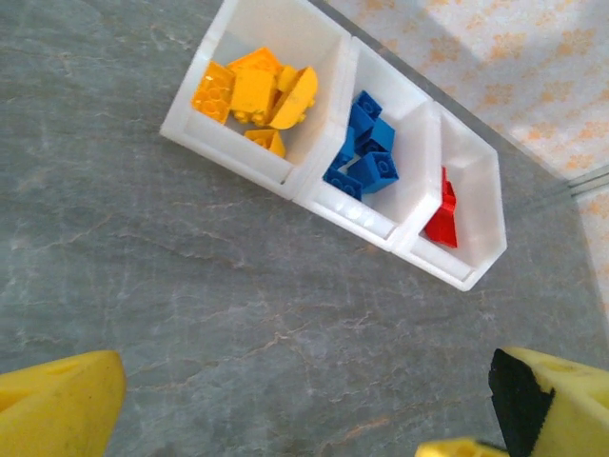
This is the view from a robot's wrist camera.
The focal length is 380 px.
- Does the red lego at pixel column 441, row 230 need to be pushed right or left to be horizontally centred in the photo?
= left
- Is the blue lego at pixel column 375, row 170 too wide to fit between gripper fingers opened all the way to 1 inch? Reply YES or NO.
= YES
